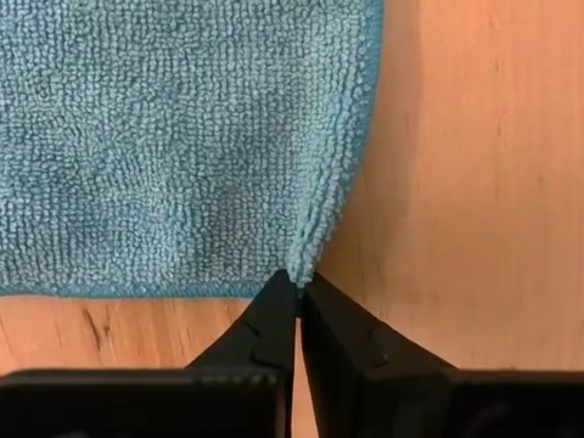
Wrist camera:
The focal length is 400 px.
From this vantage point, how far off is the spot at pixel (207, 208) in centimeters?
=> About 9.5 centimetres
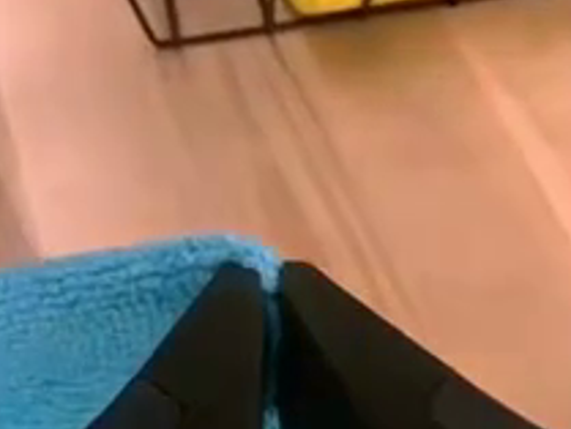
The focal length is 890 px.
From this vantage point, how far off is the spot at pixel (315, 214) in centimeters?
=> About 24.8 centimetres
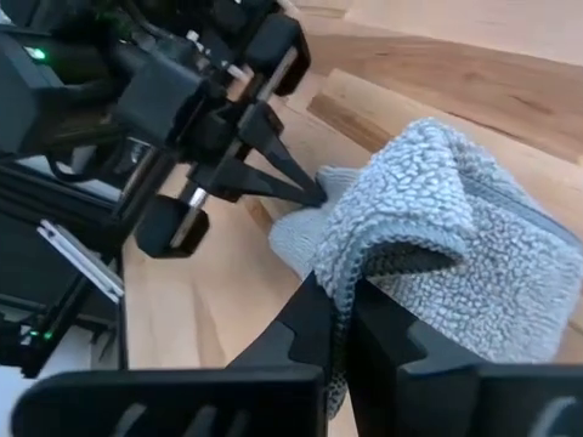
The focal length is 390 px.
From this vantage point, how far off is the spot at pixel (405, 238) in centimeters?
=> About 8.8 centimetres
